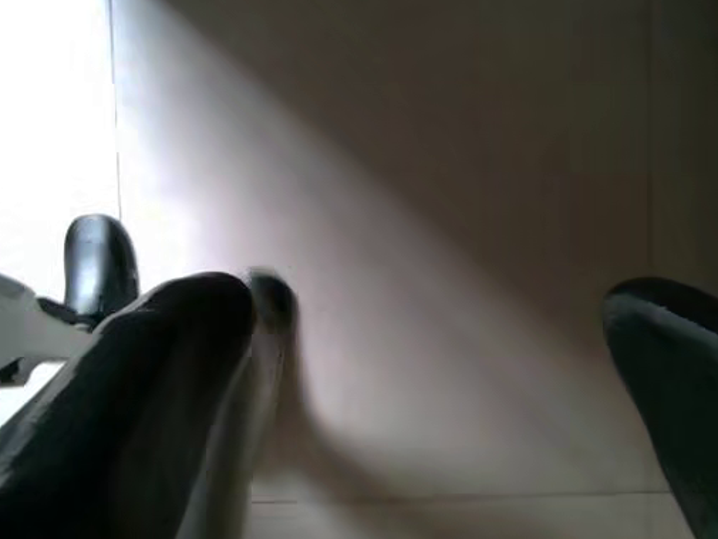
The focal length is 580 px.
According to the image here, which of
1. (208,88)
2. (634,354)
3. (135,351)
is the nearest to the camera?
(135,351)

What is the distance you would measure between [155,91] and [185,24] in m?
0.078

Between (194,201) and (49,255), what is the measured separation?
0.170 m

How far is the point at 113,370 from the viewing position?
0.067m

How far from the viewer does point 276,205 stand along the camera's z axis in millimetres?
623

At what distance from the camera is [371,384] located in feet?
2.104

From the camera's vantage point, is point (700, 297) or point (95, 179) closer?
point (700, 297)

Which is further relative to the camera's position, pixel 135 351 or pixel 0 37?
pixel 0 37

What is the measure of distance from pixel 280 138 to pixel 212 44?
0.123 meters

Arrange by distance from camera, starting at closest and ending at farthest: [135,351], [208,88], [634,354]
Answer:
[135,351], [634,354], [208,88]

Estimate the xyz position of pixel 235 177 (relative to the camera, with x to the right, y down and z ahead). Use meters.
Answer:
(-0.133, -0.100, 0.621)

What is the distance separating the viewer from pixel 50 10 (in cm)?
61.4

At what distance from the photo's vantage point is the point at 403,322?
0.631 metres

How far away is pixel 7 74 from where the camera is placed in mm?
624

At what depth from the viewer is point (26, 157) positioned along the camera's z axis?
632mm

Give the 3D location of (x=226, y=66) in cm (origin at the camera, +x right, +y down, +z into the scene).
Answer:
(-14.1, -21.7, 60.8)

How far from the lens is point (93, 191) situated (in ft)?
2.073

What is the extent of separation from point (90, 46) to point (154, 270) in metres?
0.250

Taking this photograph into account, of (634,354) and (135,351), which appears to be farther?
(634,354)

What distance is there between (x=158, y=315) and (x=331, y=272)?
0.549 metres

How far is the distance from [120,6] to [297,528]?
23.84 inches

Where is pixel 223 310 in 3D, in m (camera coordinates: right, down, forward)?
(-0.022, 0.007, 0.095)

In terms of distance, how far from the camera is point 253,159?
2.028 ft
